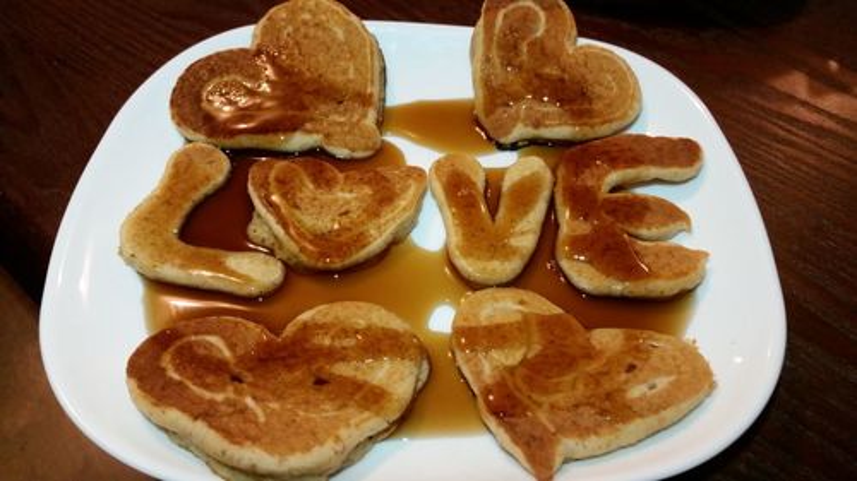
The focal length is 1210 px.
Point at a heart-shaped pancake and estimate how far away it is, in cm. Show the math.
Position in the image: (278, 389)
Endpoints: (134, 399), (425, 379)
Size in pixels = √((425 - 134)² + (399 - 379)²) = 292 px
Physical size ≈ 10.3 cm
Distance = focal length × physical size / size in pixels = 1210 × 10.3 / 292 = 42.7 cm
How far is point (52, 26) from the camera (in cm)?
58.7
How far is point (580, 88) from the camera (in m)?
0.523
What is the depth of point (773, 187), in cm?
52.5
